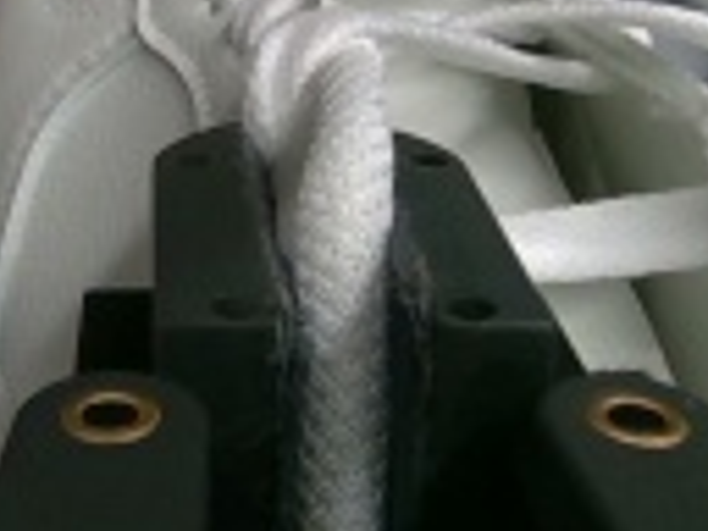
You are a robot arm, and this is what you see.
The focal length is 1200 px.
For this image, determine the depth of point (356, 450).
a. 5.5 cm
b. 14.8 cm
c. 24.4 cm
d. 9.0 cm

d. 9.0 cm

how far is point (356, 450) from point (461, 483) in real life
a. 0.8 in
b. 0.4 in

b. 0.4 in

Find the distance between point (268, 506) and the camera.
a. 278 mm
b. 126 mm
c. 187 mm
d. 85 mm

d. 85 mm

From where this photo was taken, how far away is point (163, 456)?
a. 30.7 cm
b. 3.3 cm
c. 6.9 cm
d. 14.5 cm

c. 6.9 cm

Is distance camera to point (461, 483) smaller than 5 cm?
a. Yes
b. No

b. No

